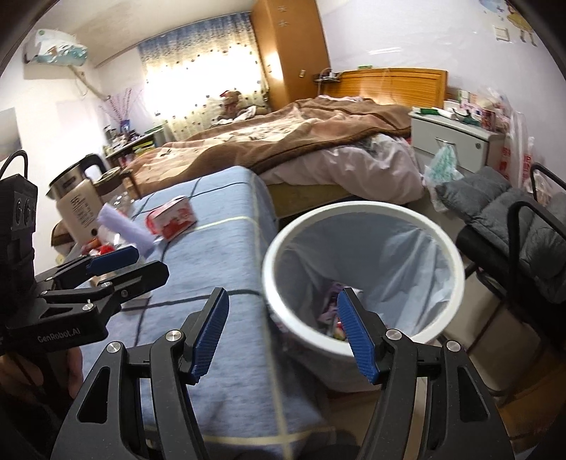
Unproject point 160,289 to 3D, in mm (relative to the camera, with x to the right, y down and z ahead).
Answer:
(-161, 69, 253)

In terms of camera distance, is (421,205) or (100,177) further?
(421,205)

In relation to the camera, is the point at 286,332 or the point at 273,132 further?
the point at 273,132

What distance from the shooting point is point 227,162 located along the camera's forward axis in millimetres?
729

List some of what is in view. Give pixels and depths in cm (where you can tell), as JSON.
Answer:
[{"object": "blue-covered table", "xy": [219, 248], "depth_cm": 30.0}, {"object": "red-and-white carton", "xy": [173, 219], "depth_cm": 33.7}, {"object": "white trash bin", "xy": [357, 212], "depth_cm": 32.3}, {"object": "purple sponge-like block", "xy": [127, 230], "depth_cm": 29.8}, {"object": "kettle", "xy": [69, 178]}]

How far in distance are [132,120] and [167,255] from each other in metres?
2.924

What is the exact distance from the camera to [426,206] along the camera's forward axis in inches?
33.69

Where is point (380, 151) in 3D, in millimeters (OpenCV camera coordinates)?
(407, -357, 788)

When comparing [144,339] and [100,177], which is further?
[100,177]

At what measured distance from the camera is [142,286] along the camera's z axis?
118 mm

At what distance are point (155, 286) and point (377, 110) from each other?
128.6 cm

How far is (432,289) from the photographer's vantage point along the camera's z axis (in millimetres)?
233

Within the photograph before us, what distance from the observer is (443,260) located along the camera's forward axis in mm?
222

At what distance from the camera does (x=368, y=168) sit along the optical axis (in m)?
0.784

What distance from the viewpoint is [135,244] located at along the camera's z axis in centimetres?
31.5

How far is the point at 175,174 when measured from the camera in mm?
813

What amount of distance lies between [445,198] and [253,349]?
1.714 feet

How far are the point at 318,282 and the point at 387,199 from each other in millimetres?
688
